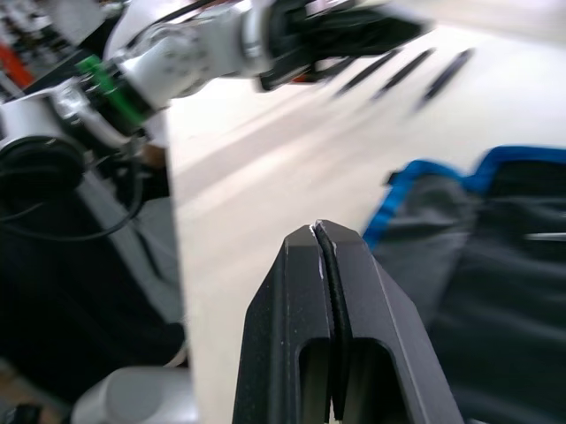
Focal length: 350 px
Range to point (183, 258)? 29.1 cm
How far off is point (402, 170) from whoever took this picture? 23.8 cm
Give me the range from the camera to point (298, 177). 31.2 cm
Judging by depth only, is point (37, 108) nearer to the viewer than point (345, 408)? Answer yes or no. no
How far into the scene is point (364, 44), counting from the camera? 24.5 cm
